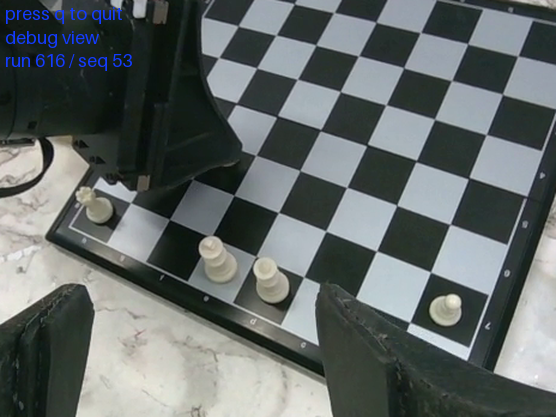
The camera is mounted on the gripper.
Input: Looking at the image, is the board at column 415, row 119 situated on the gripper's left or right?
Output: right
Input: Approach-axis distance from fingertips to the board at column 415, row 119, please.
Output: about 18.4 centimetres
